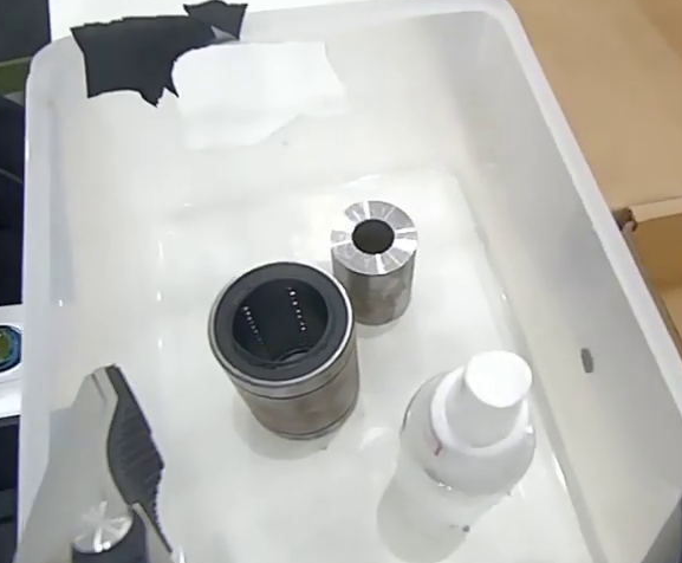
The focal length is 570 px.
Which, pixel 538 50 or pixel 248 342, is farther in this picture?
pixel 538 50

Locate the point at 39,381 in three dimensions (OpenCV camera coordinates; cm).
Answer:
(-8.7, 2.9, 17.6)

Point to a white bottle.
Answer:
[465,474]

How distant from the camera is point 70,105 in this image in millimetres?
256

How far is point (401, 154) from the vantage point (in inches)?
12.58

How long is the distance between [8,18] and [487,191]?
1.19 metres

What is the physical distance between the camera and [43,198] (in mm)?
211

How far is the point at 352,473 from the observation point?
24.7 cm

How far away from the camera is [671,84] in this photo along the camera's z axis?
1.149 ft

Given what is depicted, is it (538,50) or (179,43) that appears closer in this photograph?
(179,43)

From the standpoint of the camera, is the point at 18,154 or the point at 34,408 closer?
the point at 34,408

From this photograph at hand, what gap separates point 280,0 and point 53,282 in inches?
11.49

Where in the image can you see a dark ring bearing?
(281,351)

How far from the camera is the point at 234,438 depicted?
26.0 centimetres

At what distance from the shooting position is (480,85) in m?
0.28

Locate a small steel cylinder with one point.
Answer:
(376,261)

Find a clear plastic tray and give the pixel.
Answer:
[531,85]

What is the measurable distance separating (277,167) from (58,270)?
0.443ft

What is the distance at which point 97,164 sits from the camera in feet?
0.92

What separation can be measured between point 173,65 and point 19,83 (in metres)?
1.03

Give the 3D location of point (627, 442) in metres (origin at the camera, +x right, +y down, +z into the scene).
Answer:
(0.101, 0.058, 0.187)
